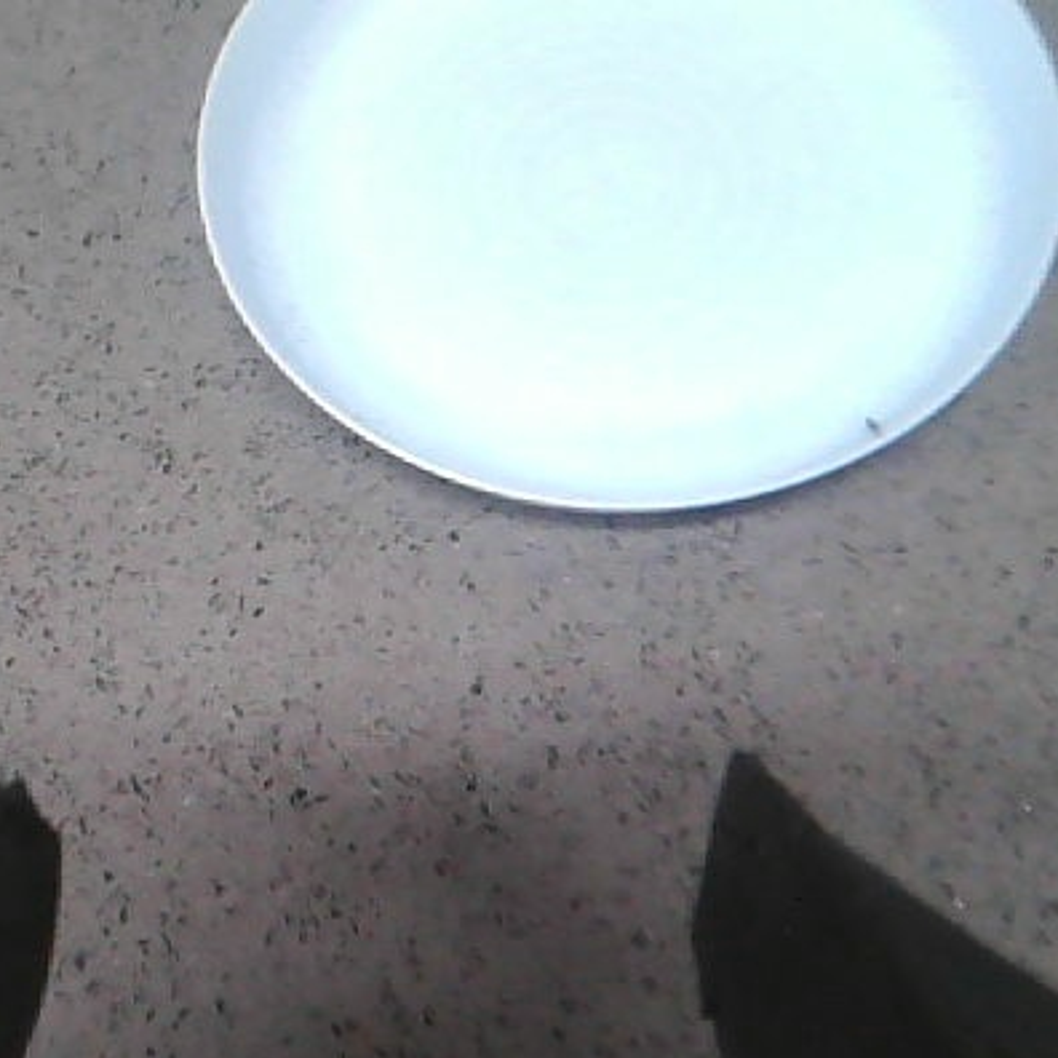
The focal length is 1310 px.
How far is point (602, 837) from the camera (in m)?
0.245
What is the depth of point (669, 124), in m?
0.308
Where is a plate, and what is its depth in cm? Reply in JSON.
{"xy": [607, 255], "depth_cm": 29.6}
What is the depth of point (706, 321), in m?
0.287
